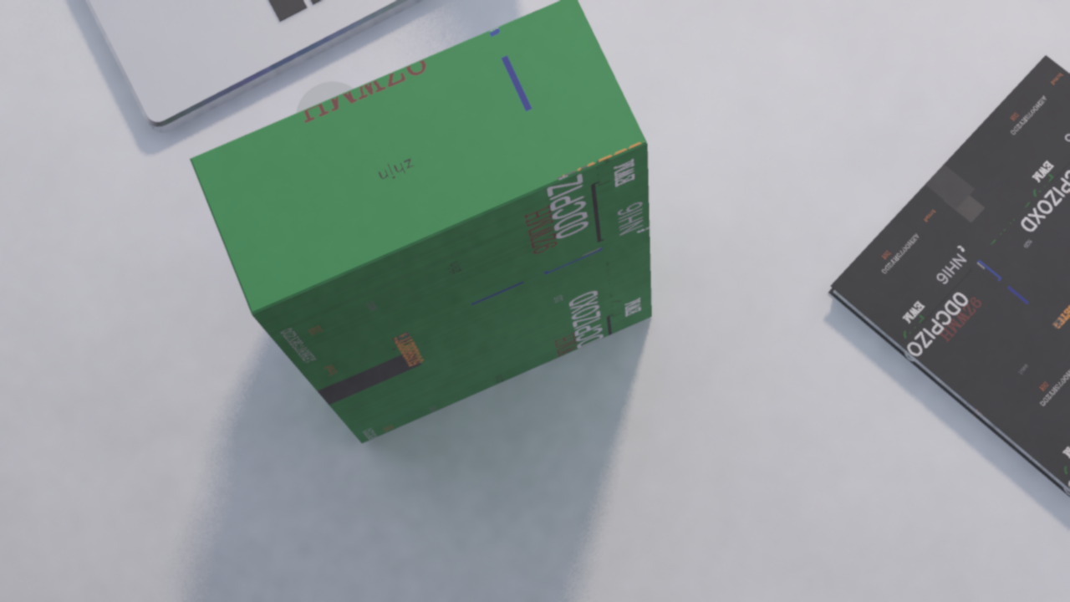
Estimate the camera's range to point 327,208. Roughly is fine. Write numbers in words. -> sixty-two centimetres
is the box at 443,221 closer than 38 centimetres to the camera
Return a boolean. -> false
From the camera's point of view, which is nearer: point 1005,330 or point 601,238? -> point 601,238
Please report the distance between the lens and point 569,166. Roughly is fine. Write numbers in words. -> sixty-two centimetres
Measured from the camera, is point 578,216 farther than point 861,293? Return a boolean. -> false
